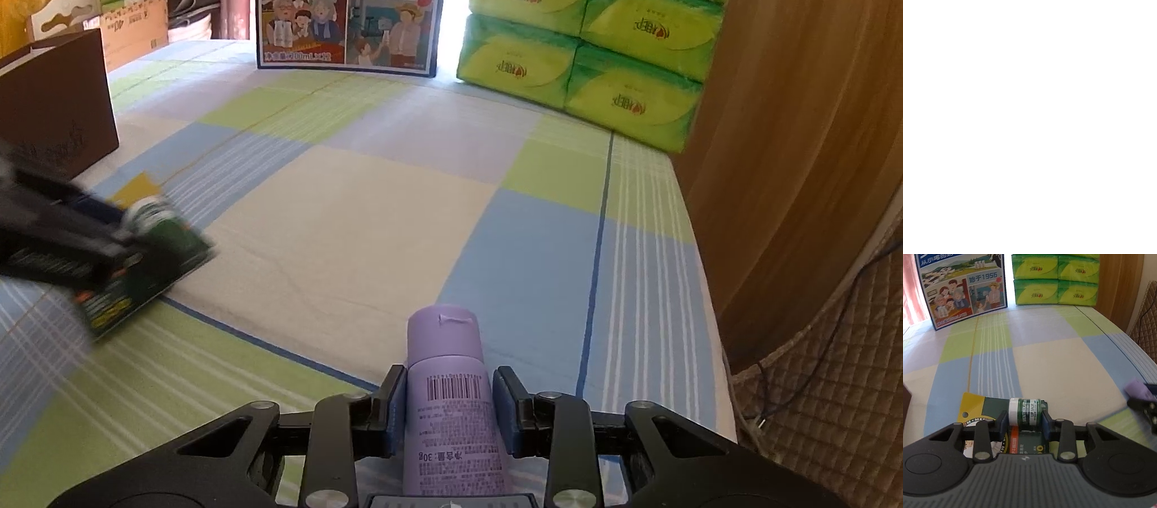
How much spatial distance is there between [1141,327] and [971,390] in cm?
81.0

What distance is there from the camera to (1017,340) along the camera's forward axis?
0.904 ft

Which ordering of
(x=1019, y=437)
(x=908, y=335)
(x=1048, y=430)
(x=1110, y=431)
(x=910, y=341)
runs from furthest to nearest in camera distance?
(x=908, y=335)
(x=910, y=341)
(x=1019, y=437)
(x=1048, y=430)
(x=1110, y=431)

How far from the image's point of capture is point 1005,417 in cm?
12.1

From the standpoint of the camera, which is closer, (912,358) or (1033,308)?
(912,358)

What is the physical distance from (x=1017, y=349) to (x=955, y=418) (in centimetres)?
15.7

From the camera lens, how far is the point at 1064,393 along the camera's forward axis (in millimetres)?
196

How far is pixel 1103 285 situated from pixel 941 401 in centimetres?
70.8

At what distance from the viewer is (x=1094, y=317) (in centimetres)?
35.6

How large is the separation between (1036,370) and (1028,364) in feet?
0.062

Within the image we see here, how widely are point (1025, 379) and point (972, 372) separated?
8.8 cm

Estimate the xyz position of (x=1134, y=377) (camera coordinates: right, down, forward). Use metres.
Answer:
(0.188, -0.004, 0.212)

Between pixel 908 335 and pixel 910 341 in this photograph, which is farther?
pixel 908 335

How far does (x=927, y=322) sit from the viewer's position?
1.214 feet

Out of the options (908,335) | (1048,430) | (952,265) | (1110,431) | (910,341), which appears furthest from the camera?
(908,335)

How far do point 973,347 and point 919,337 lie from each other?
21.1cm

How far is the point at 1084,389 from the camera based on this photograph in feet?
0.654

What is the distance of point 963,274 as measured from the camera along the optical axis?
25.6 centimetres

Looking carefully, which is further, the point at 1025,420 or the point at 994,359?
the point at 994,359

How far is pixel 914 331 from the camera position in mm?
336

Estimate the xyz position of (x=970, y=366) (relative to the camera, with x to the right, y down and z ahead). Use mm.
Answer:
(-101, -25, 230)

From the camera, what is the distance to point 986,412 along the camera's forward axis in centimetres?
15.4

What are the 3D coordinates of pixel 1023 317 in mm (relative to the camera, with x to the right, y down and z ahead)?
(-16, -157, 340)
